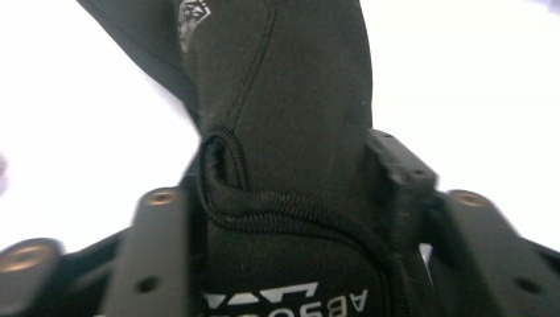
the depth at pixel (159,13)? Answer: Its depth is about 12.3 centimeters.
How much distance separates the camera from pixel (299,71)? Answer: Pixel (299,71) sits about 8.7 centimeters away.
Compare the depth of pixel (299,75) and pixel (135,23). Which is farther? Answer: Pixel (135,23), it's more distant.
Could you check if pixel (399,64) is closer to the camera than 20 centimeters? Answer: yep
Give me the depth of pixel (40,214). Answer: About 11.1 centimeters from the camera.
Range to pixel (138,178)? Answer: Pixel (138,178) sits about 11.5 centimeters away.
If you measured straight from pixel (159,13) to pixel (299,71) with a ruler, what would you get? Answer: 7.8 centimeters
